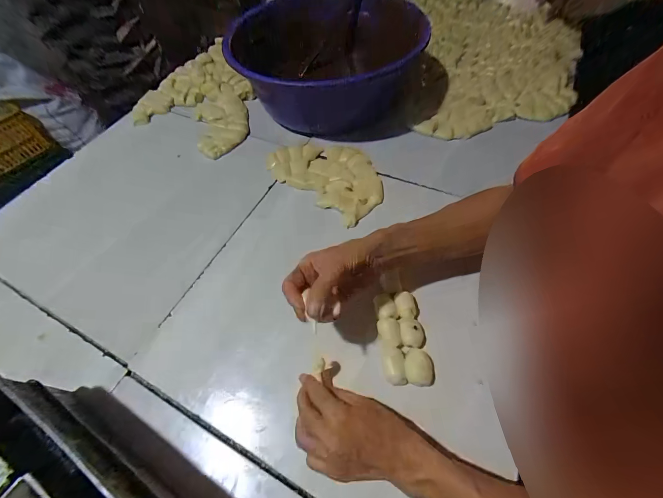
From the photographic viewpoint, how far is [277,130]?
67.5 centimetres

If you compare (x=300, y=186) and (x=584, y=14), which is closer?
(x=300, y=186)

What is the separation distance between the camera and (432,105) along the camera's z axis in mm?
883

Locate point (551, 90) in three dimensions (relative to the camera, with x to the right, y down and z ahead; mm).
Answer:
(519, -375, 692)

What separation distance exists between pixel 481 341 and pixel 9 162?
2.526 m

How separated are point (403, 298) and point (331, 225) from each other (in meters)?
0.275

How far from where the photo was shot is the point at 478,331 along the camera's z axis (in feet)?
1.370

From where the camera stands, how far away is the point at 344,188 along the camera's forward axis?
54.5 cm

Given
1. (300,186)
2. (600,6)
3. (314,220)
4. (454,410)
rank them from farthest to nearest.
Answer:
(600,6) > (314,220) > (300,186) > (454,410)

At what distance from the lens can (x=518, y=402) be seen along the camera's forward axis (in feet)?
1.212

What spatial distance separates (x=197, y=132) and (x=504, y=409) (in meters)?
0.823

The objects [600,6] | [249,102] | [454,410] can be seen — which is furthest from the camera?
[600,6]

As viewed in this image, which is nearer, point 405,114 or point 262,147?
point 262,147

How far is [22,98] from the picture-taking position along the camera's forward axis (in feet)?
5.346

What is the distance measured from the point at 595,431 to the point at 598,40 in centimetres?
90.9

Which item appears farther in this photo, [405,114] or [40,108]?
[40,108]

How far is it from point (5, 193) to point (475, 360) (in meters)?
2.535

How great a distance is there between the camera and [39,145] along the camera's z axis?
5.871 feet

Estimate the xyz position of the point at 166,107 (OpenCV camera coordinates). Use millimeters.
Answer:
(-417, -359, 742)

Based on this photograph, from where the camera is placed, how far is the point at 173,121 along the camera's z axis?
2.418 ft

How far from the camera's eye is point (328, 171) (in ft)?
1.923

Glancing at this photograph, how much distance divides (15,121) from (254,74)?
2.048 metres

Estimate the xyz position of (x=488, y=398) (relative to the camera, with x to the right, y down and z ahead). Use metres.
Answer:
(0.205, 0.195, 0.382)
